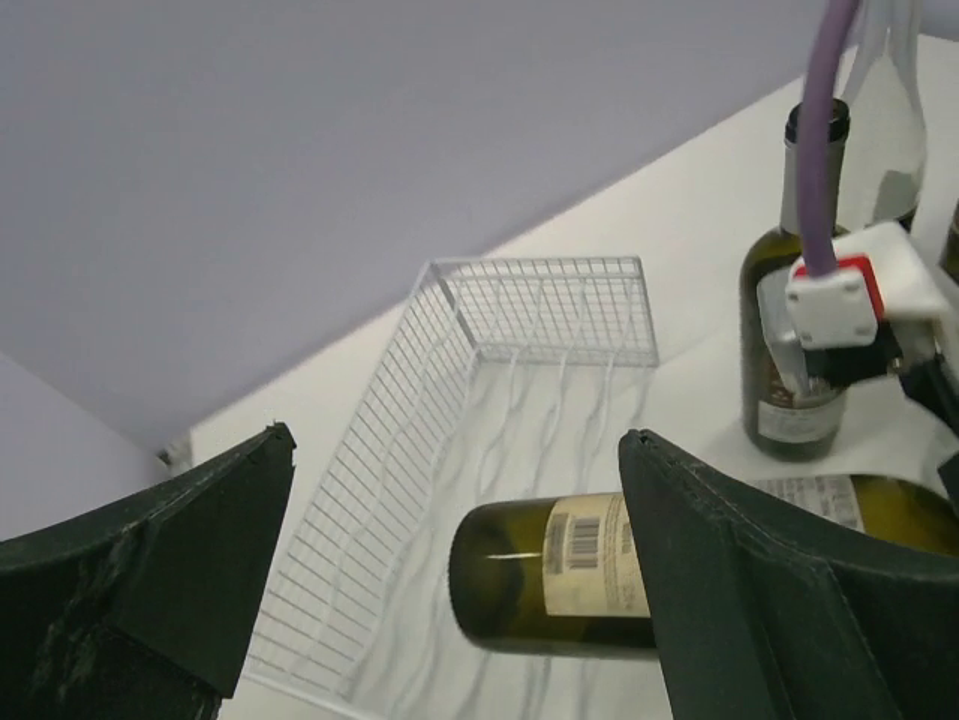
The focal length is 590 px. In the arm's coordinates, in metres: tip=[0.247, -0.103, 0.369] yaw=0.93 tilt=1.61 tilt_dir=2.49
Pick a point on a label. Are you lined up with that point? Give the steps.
Label: at (591, 563)
Where the gripper would land if lowered vertically: (581, 628)
Error right in the image ≈ 0.010 m
Error up in the image ≈ 0.021 m
Image right, in the arm's axes = (cos(yaw), sin(yaw)) = (cos(0.93), sin(0.93)) = (0.598, 0.802)
Image up, in the arm's axes = (-sin(yaw), cos(yaw)) = (-0.802, 0.598)
Move = error right × image right + error up × image up = 0.010 × (0.598, 0.802) + 0.021 × (-0.802, 0.598) = (-0.011, 0.021) m
Goal = tip + move = (0.247, -0.103) + (-0.011, 0.021) = (0.236, -0.082) m
Distance to move = √((-0.011)² + 0.021²) = 0.024 m
Lined up (within 0.02 m)? 0.024 ≥ 0.02, so no
